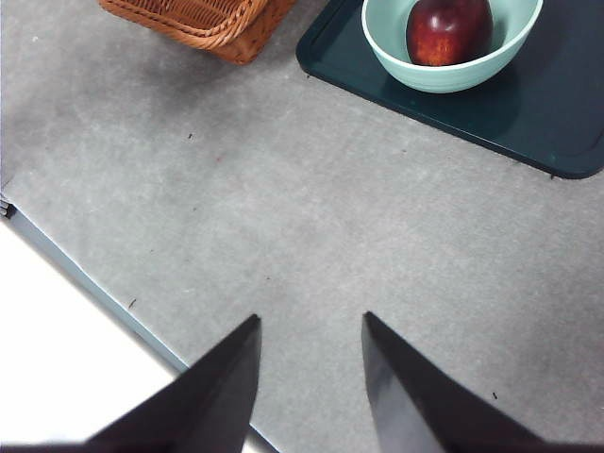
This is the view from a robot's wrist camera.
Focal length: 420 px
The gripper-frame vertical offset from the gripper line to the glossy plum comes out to 90mm up.
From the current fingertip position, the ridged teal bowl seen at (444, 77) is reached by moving 88mm right, 61mm up and 195mm forward.
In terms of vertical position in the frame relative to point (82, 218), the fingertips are further down.
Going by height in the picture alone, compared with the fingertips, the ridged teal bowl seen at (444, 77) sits higher.
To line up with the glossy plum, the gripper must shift right.
